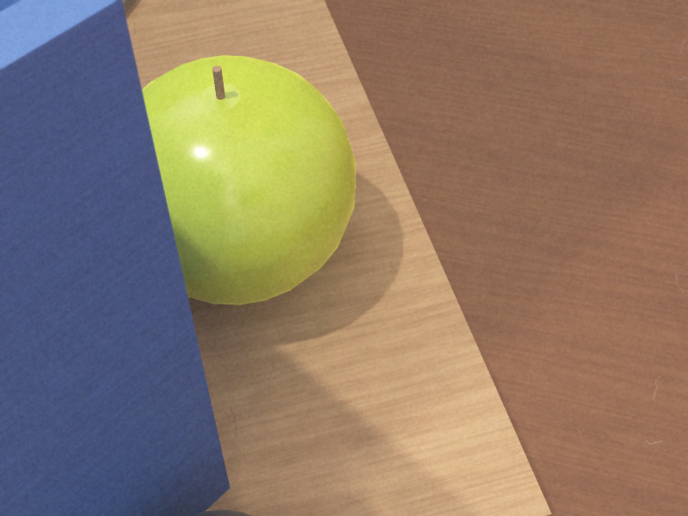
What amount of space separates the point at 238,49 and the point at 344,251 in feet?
0.357

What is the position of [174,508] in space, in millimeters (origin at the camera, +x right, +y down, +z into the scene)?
(-44, 65, 255)

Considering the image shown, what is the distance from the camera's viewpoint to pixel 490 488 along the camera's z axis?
0.276 metres

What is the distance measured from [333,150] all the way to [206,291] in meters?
0.054

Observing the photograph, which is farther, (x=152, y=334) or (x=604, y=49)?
(x=604, y=49)

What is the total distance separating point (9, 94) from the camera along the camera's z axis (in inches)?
5.29

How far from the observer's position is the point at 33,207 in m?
0.151

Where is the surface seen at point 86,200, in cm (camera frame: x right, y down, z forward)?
(-4.2, -0.9, 15.9)

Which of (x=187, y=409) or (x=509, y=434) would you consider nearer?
(x=187, y=409)

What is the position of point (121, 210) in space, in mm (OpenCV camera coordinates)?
(-38, -8, 168)

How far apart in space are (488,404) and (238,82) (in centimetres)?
11.9

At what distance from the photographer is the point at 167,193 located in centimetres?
26.4

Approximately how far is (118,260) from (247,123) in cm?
9.9

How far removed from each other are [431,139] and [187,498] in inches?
6.51

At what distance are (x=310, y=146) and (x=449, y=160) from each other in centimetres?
9.5

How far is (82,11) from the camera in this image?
0.453ft

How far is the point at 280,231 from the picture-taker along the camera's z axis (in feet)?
0.882

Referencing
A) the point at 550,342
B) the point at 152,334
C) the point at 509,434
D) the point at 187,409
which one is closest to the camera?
the point at 152,334

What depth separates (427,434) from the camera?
0.938 ft

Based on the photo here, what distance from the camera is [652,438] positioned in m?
0.288

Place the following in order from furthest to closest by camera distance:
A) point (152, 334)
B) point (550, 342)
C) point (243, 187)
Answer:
1. point (550, 342)
2. point (243, 187)
3. point (152, 334)

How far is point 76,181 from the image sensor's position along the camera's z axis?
0.508ft

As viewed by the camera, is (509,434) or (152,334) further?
(509,434)
